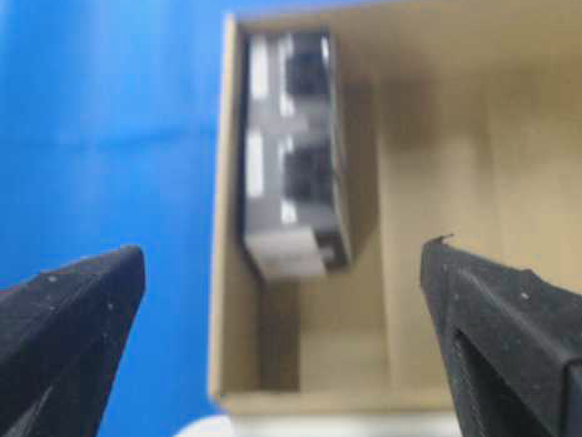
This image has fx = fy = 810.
- The spot at (15, 197) and the spot at (277, 232): which of them is farther from the lens?
- the spot at (15, 197)
- Checking: how far is the spot at (298, 299) from my camera right now? No need to be exact. Spell it out.
- forty-three centimetres
- The spot at (117, 378) is it farther from camera than the spot at (65, 142)? (yes/no)
- no
- Quick one: depth of the spot at (331, 317)? No need to be exact. Spell it out.
- forty-two centimetres
- What's the distance to the spot at (563, 23) from the camera position? No need to be exact. Spell it out.
- forty-five centimetres
